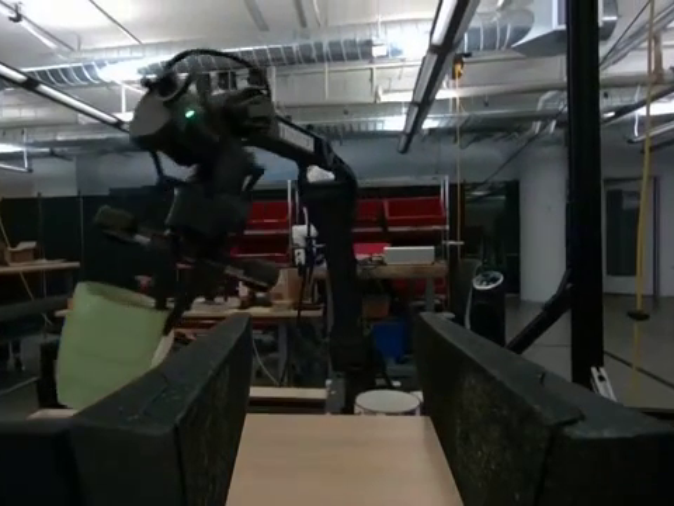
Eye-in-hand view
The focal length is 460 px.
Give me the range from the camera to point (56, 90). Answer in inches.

156.1in.

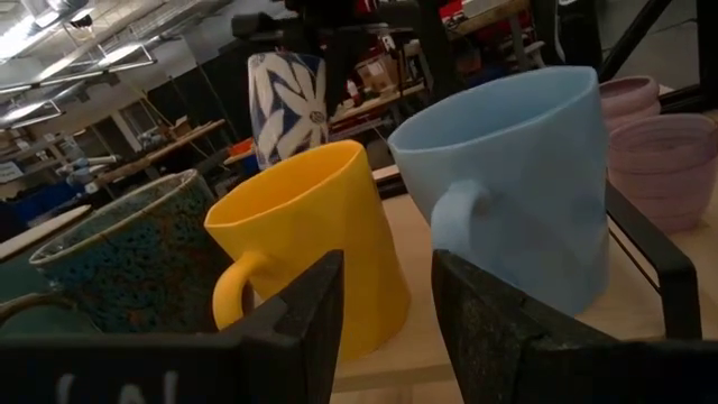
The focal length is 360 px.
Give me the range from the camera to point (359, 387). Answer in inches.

7.6in.

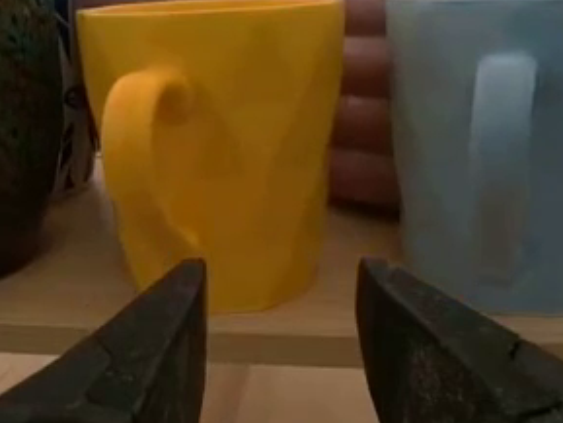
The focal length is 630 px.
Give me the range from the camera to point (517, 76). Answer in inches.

6.4in.

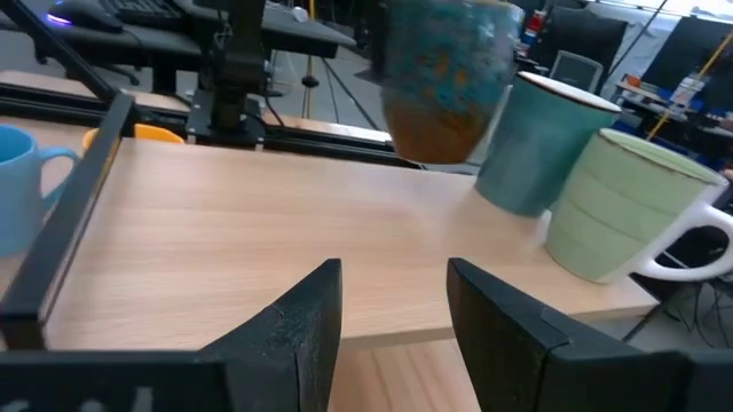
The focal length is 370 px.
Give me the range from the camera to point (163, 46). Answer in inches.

30.8in.

